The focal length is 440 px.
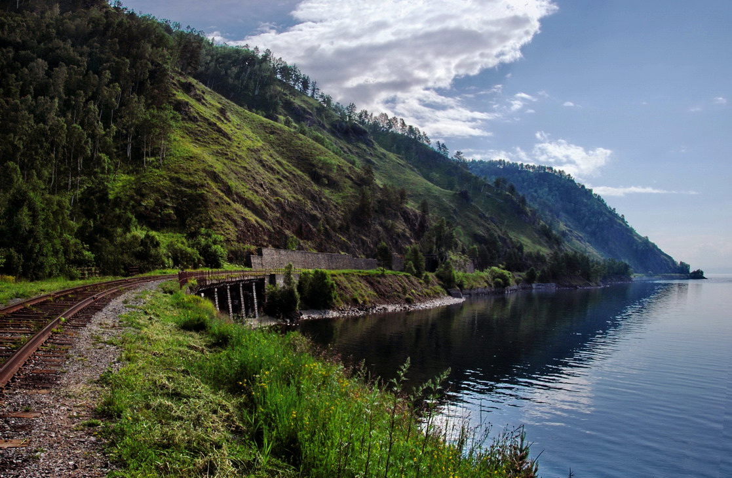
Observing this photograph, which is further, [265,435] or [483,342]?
[483,342]

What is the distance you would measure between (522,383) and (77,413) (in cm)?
2848

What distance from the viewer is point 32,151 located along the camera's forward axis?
71.4 metres

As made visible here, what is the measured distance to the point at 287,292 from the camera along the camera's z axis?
180 ft

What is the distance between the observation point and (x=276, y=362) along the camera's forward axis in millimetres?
12547

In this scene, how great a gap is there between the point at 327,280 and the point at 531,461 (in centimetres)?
5044

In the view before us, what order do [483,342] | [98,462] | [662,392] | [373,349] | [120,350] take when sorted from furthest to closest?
[483,342] → [373,349] → [662,392] → [120,350] → [98,462]

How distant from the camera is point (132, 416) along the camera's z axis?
774 cm

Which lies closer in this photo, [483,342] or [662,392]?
[662,392]

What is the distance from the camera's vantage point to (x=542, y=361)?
38.2 m

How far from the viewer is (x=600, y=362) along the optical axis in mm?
38062

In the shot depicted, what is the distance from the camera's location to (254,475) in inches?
265

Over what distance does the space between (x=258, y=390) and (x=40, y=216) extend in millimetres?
29419

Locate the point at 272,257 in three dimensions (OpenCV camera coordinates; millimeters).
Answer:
(-15858, 3127, 75375)

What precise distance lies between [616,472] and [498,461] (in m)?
9.62

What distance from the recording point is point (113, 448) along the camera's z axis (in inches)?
260

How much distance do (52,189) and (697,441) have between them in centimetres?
8290

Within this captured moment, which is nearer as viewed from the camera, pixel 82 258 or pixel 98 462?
pixel 98 462

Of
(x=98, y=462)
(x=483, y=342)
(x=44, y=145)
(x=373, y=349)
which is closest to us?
(x=98, y=462)

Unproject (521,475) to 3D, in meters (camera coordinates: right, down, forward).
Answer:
(3.85, 5.83, 10.91)

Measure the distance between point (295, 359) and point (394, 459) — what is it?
7.46m

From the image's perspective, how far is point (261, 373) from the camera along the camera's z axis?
445 inches

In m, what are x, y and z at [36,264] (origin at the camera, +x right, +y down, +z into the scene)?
(-23.04, 1.79, 30.92)
